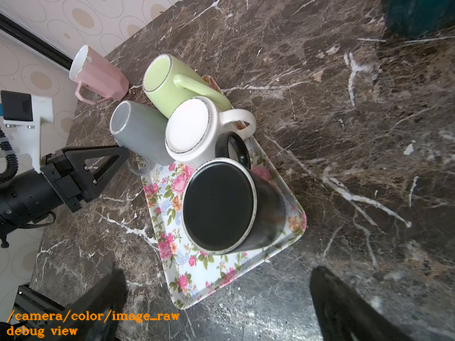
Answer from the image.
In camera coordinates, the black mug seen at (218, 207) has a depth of 16.6 cm.
